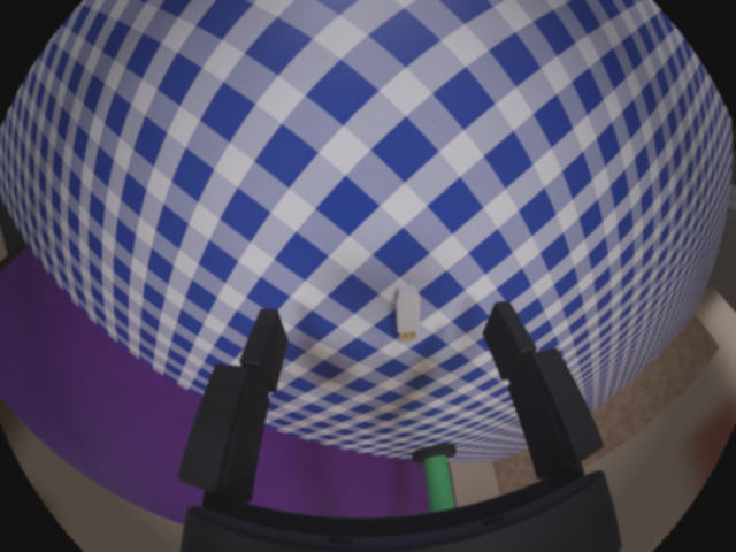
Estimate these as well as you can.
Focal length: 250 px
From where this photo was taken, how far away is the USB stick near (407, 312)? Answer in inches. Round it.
6 in from the camera.
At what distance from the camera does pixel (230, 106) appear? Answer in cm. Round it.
Depth: 9 cm.
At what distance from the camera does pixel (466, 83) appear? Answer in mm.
Roughly 83 mm.
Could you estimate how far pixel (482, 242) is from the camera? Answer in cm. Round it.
Estimated at 13 cm.
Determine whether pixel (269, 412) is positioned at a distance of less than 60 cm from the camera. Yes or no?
yes
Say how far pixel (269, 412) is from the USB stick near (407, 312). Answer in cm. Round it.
Roughly 24 cm in a straight line.
